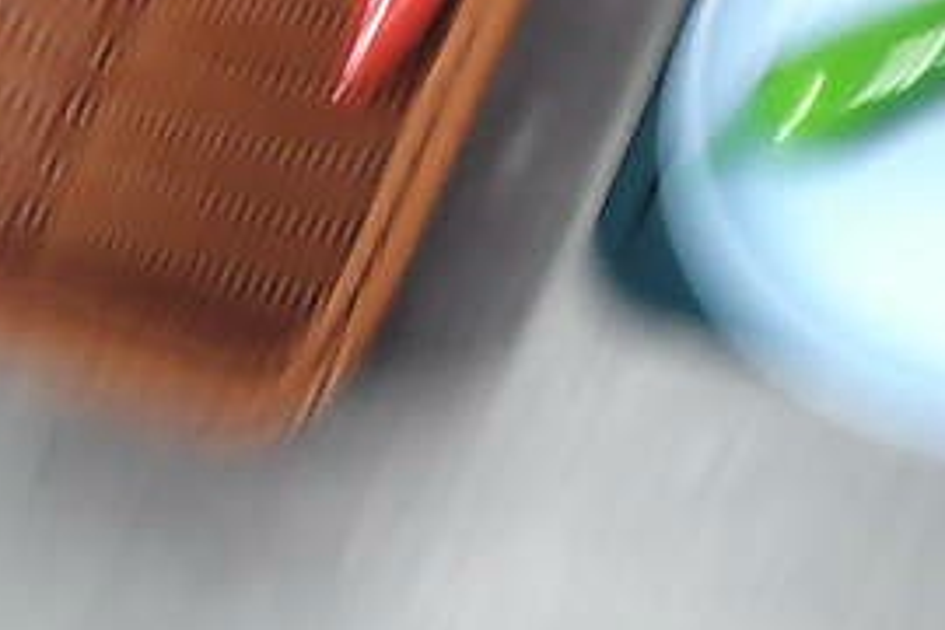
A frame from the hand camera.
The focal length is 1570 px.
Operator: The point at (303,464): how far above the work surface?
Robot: 0.0 cm
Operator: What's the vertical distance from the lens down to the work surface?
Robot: 39.9 cm
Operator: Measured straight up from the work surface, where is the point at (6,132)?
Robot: 3.2 cm
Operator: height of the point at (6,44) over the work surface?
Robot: 4.4 cm
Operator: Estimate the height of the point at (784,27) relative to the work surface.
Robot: 2.0 cm
